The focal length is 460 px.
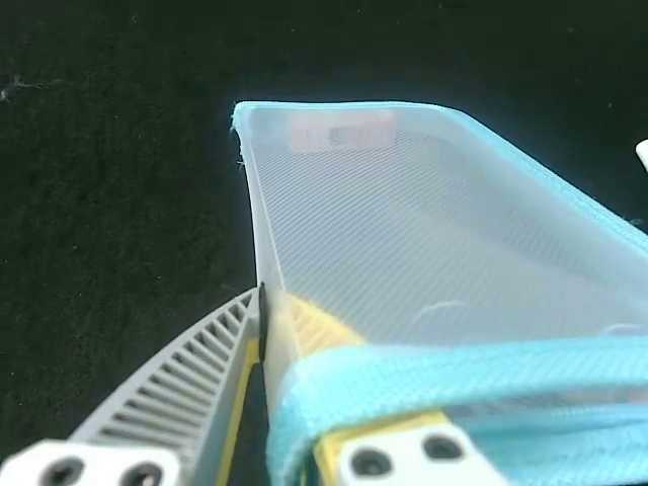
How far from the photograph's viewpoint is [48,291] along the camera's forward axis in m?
0.239

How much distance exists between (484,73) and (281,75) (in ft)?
0.428

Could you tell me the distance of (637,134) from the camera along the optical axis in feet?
0.941

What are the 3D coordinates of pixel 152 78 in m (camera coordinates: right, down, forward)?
(-0.100, -0.099, 0.288)

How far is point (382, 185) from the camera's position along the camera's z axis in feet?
0.814

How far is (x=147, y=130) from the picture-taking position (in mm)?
275

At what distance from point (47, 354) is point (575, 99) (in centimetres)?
33.8

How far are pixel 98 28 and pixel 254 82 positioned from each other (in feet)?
0.361

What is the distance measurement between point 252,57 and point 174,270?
14.7 cm

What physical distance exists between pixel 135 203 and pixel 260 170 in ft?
0.240

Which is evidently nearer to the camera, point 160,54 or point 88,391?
point 88,391

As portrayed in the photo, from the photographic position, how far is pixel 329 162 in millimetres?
254

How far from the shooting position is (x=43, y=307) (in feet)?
0.774

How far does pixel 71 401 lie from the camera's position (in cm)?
22.0

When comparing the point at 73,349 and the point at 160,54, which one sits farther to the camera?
the point at 160,54

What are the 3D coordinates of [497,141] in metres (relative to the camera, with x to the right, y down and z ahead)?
(0.112, -0.058, 0.279)

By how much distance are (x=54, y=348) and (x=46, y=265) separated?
4.5cm

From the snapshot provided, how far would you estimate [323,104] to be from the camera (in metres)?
0.279

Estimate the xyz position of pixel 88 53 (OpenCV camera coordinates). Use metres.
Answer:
(-0.142, -0.117, 0.294)

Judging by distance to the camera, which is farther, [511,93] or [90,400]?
[511,93]

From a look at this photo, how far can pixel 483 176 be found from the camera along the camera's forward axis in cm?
25.4
